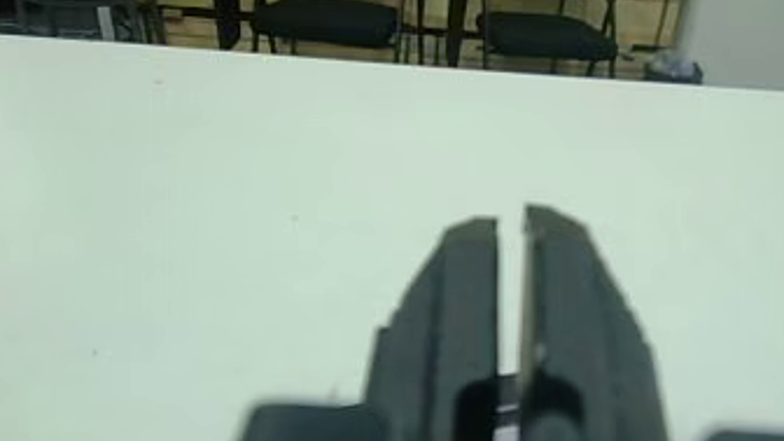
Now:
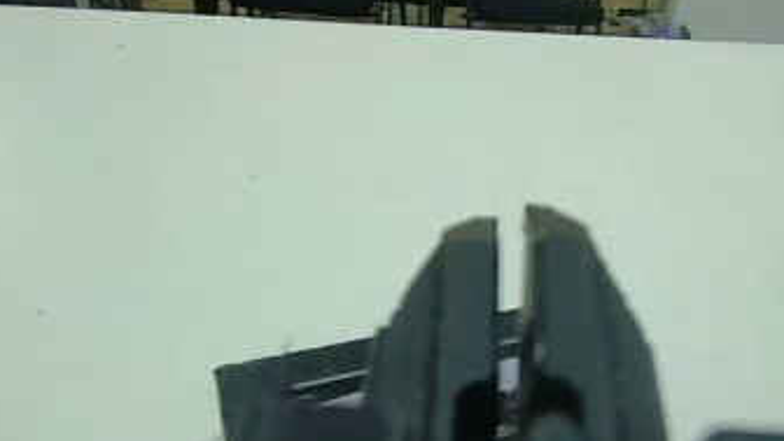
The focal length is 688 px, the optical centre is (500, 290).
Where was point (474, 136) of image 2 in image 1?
[506, 180]
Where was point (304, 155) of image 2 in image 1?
[342, 196]
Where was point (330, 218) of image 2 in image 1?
[370, 261]
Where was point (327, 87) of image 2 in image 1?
[361, 127]
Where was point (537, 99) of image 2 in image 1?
[566, 143]
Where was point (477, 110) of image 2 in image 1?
[507, 154]
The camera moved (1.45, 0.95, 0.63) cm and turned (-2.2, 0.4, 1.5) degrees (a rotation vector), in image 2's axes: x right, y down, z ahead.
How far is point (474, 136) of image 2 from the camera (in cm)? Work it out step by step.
Match in image 1: (506, 180)
Lens distortion: small
Without the rotation = (506, 180) rotated by (2.2, -0.4, -1.5) degrees = (498, 153)
Parallax in x = 498 - 474 = 24 px
Pixels from centre = 498 - 500 = -2 px
Depth = (focal length * move right - pixels from centre * move ahead) / parallax = (688 * 1.45 - (-2) * 0.63) / 24 = (997.6 - (-1.26)) / 24 = 998.86 / 24 = 41.6 cm
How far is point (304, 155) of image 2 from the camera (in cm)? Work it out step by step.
Match in image 1: (342, 196)
Lens distortion: small
Without the rotation = (342, 196) rotated by (2.2, -0.4, -1.5) degrees = (333, 173)
Parallax in x = 333 - 304 = 29 px
Pixels from centre = 333 - 500 = -167 px
Depth = (focal length * move right - pixels from centre * move ahead) / parallax = (688 * 1.45 - (-167) * 0.63) / 29 = (997.6 - (-105.21)) / 29 = 1102.81 / 29 = 38.0 cm
